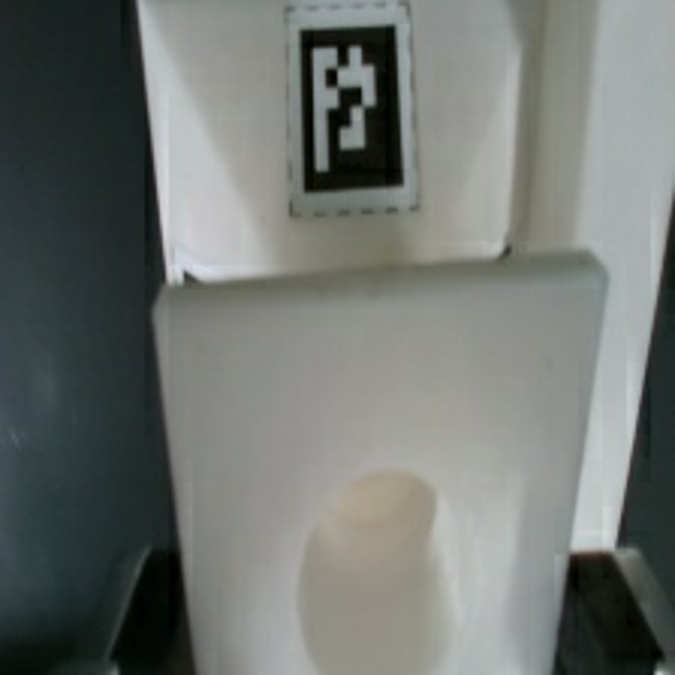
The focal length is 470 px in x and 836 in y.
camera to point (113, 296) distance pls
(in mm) 120
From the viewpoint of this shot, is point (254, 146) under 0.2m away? Yes.
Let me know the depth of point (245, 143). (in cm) 8.9
